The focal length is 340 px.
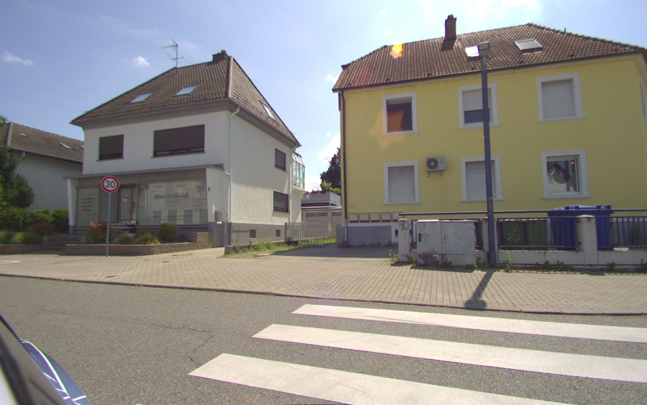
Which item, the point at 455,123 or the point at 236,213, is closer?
the point at 455,123

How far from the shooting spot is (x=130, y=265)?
9.97m

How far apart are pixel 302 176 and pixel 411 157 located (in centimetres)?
1451

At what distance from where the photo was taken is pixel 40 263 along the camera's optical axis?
11162mm

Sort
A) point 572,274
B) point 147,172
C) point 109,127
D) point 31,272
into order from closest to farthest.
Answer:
point 572,274
point 31,272
point 147,172
point 109,127

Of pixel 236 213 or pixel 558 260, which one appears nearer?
pixel 558 260

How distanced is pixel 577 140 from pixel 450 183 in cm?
486

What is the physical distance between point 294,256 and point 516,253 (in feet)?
20.9

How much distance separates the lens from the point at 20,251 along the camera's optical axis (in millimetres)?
14544

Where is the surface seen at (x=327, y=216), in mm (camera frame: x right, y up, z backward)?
(1100, -1706, -39471)

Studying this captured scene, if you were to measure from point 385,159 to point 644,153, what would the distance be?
940 cm

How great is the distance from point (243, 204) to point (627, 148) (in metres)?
17.2

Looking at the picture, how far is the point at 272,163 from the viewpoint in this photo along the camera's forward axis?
22738 mm

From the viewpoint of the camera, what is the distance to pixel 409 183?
48.7 ft

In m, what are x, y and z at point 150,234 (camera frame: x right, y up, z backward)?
(-7.38, -1.41, -14.76)

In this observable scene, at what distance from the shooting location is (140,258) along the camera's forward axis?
39.2ft

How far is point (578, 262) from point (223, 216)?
1445cm

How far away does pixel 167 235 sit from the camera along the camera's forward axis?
1450 cm

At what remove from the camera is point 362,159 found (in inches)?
604

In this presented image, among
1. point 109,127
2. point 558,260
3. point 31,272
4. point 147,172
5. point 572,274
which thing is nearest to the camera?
point 572,274

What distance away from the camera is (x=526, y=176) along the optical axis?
13.4 metres

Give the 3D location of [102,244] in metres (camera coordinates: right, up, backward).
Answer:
(-8.71, -1.70, -13.58)

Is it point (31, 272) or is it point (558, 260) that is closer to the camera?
point (558, 260)
